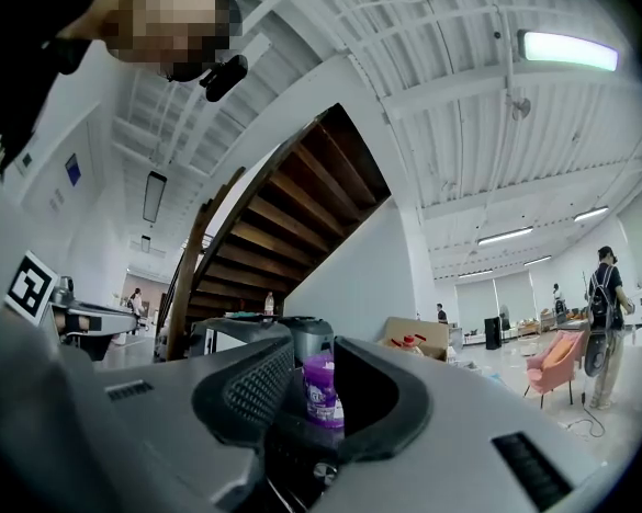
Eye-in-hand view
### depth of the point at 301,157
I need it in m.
Approximately 1.132m.

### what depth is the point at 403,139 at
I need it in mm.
Approximately 1275mm.

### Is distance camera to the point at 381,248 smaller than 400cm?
Yes.

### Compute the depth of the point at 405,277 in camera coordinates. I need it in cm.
Approximately 159.2cm.

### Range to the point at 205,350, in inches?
Approximately 30.7in.

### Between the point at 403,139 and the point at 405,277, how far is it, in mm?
Approximately 1340mm.

